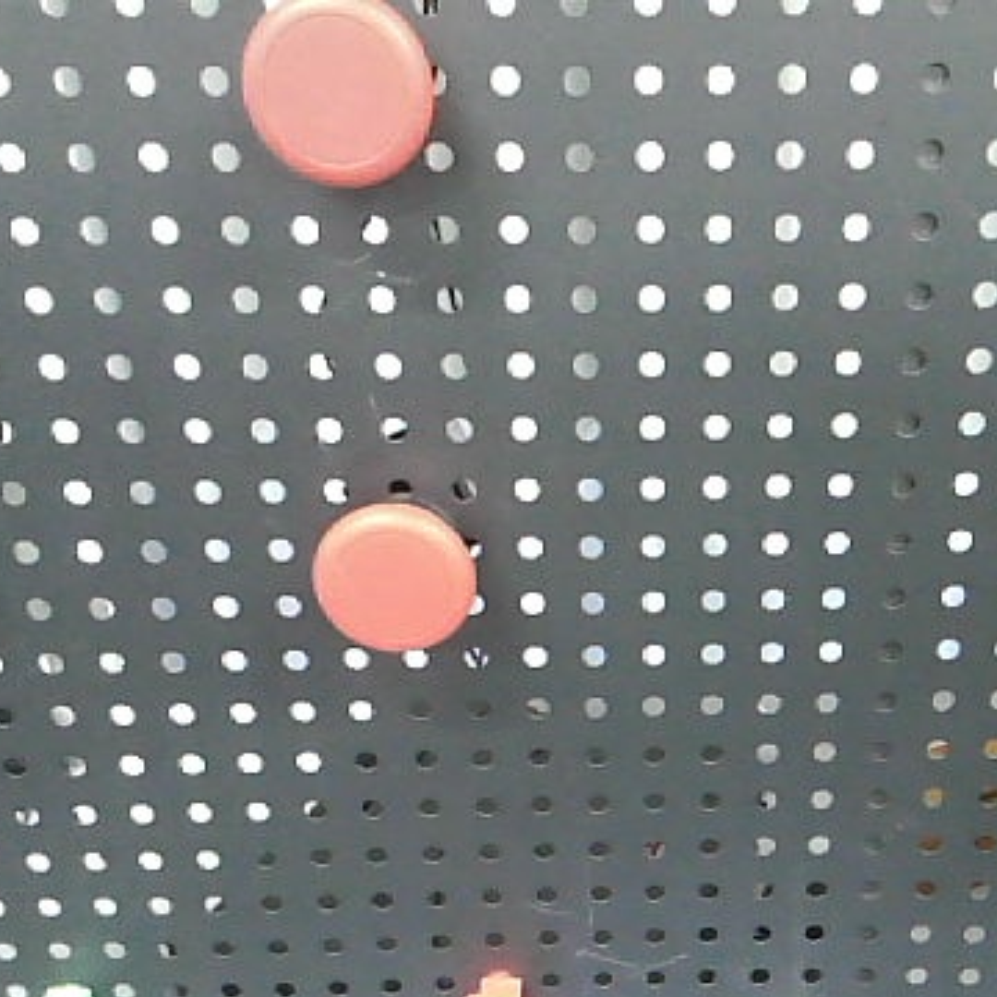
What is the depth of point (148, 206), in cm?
31.1
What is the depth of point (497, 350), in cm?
32.6
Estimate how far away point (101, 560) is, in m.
0.349
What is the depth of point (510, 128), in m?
0.306
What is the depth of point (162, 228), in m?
0.313
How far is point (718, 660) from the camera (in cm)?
36.5
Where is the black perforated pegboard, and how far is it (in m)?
(793, 663), 0.366 m
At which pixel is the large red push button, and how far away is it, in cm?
(344, 95), 28.0 cm
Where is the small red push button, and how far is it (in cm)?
(391, 577), 32.6 cm
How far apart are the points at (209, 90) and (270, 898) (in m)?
0.217
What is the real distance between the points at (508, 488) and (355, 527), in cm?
4.1
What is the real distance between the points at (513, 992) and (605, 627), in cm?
12.2
